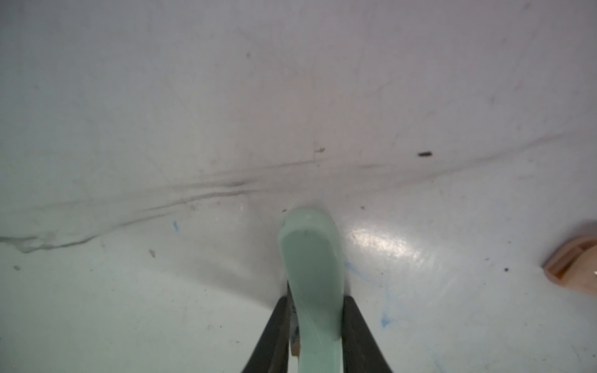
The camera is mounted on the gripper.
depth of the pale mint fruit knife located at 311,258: 0.078 meters.
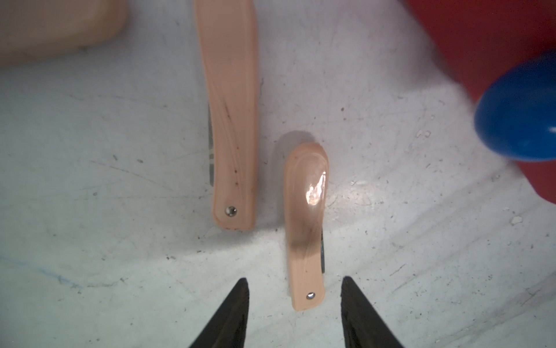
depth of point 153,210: 0.098 meters.
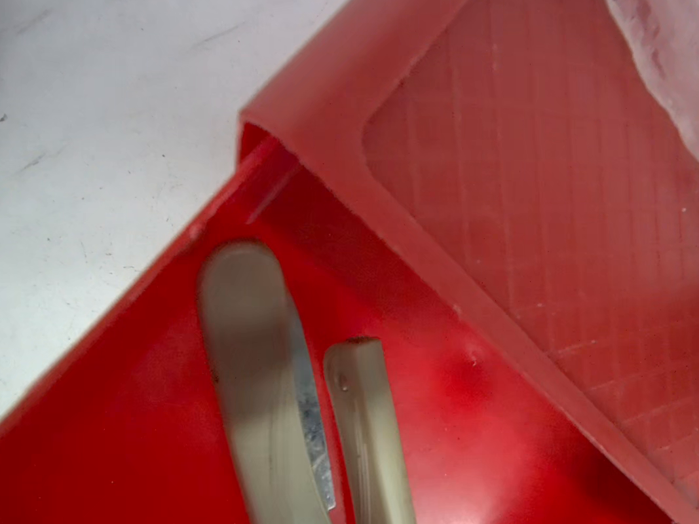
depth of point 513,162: 0.084 meters.
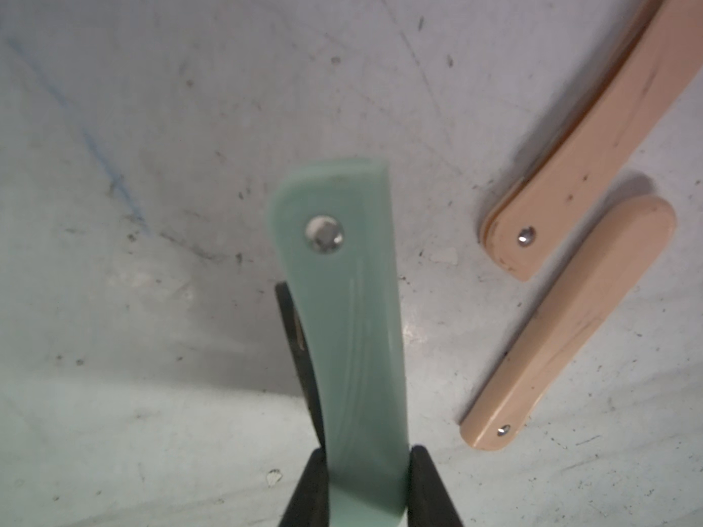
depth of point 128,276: 0.083 meters.
